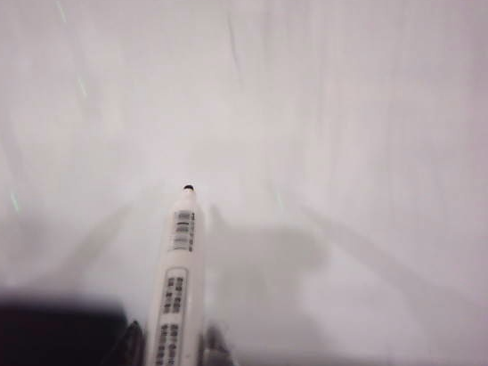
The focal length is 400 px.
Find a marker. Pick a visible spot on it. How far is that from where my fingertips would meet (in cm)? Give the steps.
Where the fingertips would meet: pixel (170, 335), depth ≈ 9.6 cm
Marker: pixel (174, 326), depth ≈ 9.8 cm
Forward = object depth − fingertip depth = 9.8 − 9.6 = 0.2 cm
Right of the fingertips ≈ 0.1 cm
Down from the fingertips ≈ -0.1 cm
Straight-line distance = √(forward² + right² + down²) = √(0.2² + 0.1² + (-0.1)²) = 0.2 cm
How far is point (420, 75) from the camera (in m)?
0.218
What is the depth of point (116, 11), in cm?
22.4
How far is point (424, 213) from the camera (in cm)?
24.6
